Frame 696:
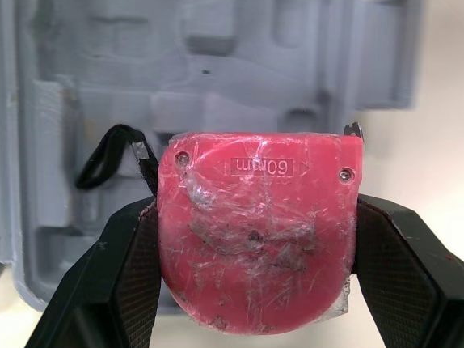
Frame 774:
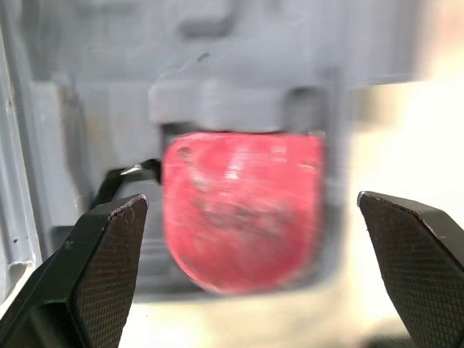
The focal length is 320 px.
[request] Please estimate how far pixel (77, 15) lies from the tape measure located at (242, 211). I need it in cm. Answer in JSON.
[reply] {"value_cm": 9.0}
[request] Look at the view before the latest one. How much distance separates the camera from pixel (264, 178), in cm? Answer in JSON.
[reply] {"value_cm": 8.4}
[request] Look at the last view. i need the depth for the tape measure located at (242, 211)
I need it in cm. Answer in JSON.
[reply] {"value_cm": 10.9}
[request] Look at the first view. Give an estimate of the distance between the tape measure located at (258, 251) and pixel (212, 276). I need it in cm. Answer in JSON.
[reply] {"value_cm": 1.4}
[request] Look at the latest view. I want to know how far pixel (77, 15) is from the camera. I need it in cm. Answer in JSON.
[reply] {"value_cm": 11.1}
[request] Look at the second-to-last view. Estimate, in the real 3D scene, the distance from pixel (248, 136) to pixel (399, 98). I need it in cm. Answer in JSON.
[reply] {"value_cm": 5.7}
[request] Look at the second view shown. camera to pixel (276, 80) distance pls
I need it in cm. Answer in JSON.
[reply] {"value_cm": 11.9}
